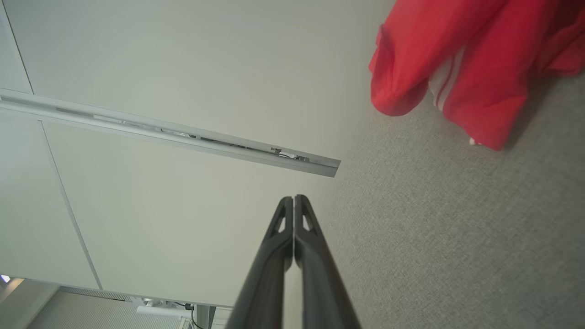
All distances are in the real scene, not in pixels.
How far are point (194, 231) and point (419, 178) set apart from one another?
3.094 feet

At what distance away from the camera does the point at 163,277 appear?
1.10m

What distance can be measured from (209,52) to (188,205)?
55.8 cm

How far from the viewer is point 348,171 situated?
0.38 meters

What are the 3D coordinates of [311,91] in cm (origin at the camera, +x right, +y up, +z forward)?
(5.7, 27.0, 68.2)

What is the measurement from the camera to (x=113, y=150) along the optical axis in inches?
30.25

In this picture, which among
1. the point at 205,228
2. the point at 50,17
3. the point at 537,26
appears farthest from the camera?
the point at 205,228

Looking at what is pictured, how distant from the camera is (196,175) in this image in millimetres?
822

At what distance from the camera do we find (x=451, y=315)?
162 millimetres

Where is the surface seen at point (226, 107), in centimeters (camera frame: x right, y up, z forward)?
(-20.5, 23.0, 70.5)

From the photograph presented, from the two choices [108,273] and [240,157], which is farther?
[108,273]

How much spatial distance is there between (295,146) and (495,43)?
0.66 meters

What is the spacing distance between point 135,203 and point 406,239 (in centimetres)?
98.2

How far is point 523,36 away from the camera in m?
0.12

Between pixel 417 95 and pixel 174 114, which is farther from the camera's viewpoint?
pixel 174 114

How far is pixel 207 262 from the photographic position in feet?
3.46

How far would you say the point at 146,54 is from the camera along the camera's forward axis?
0.62 m

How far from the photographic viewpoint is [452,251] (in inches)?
6.74

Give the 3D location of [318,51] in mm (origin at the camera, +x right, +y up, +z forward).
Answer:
(74, 358, 625)

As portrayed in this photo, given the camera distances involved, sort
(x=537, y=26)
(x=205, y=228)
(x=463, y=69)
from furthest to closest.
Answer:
1. (x=205, y=228)
2. (x=463, y=69)
3. (x=537, y=26)

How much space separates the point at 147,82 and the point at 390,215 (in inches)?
29.72

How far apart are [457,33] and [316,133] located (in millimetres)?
623

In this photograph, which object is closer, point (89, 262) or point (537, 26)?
point (537, 26)
